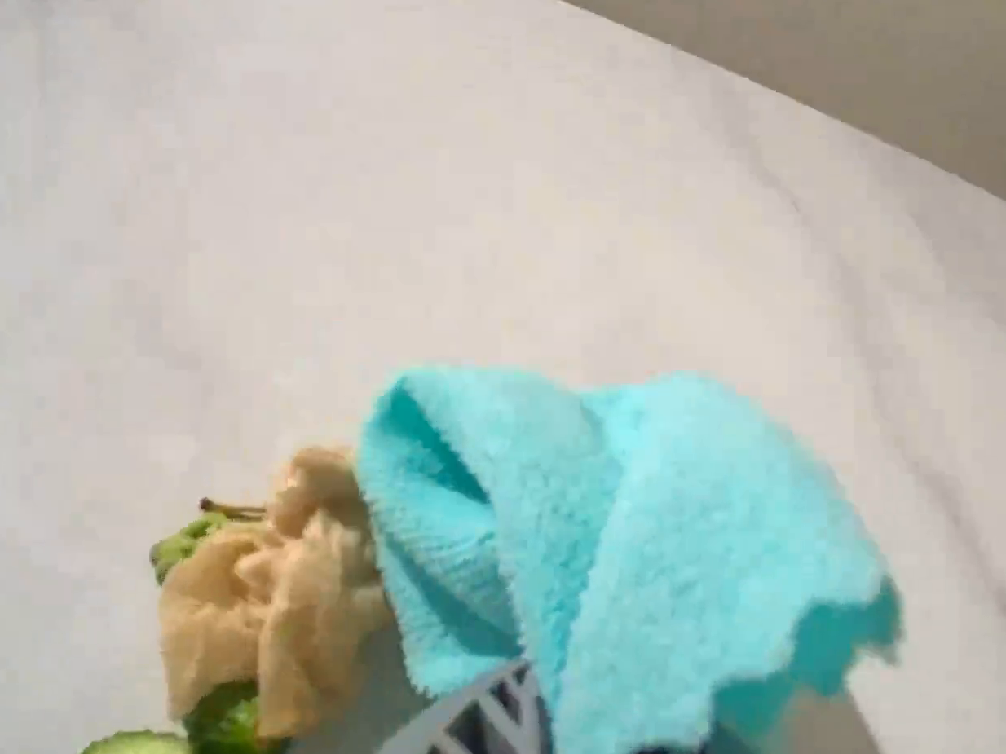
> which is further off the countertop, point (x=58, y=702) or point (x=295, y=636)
point (x=295, y=636)
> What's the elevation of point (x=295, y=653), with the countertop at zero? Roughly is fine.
roughly 2 cm
